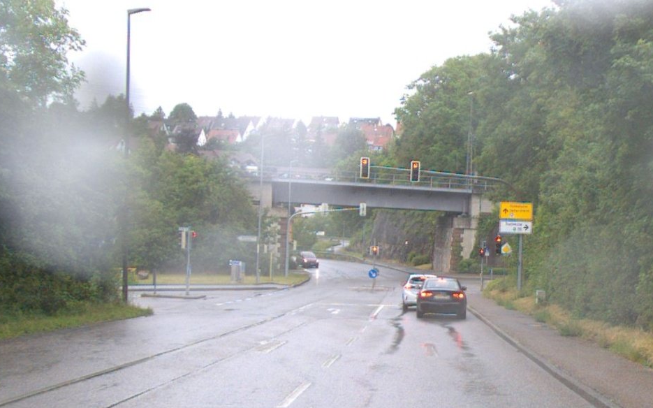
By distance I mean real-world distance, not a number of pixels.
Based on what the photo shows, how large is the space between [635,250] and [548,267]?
1744 centimetres

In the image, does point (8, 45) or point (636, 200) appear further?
point (636, 200)

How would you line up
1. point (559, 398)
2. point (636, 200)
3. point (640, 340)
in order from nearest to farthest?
point (559, 398)
point (640, 340)
point (636, 200)

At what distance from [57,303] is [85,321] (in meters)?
2.59

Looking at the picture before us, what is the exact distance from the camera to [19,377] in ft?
53.7

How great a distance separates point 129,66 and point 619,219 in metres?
18.8

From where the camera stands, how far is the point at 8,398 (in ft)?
45.3

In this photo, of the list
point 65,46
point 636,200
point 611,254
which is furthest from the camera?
point 611,254

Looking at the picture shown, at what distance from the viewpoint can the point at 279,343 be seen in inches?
995

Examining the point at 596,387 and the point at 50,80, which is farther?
the point at 50,80

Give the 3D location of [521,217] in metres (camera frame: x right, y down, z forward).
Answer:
(9.55, 0.60, 54.85)

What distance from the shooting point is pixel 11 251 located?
2959 cm

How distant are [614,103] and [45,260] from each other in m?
15.9

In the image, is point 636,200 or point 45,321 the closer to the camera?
point 636,200

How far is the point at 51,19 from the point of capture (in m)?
25.0

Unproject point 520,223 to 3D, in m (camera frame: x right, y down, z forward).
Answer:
(9.52, 0.92, 54.89)

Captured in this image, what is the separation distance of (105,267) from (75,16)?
40.7 feet

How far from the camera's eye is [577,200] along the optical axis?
38.4 m

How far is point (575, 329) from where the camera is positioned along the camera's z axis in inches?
1215

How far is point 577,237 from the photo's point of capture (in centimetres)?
3760

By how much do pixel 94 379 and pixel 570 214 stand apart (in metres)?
25.3

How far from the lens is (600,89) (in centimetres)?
2812

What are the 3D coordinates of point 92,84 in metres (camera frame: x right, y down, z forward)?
(-5.42, -2.63, 27.43)
